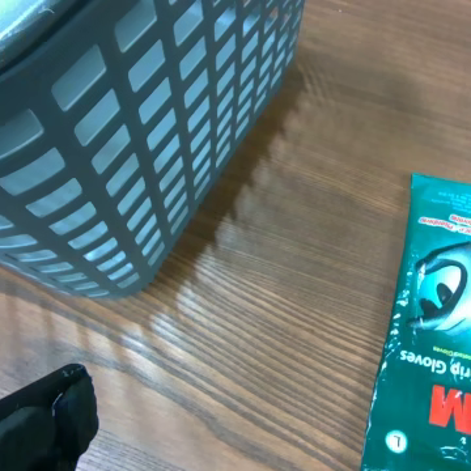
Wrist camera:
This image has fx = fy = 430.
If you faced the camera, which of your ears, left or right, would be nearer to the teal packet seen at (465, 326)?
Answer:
left
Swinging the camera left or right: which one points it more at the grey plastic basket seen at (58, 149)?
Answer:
left
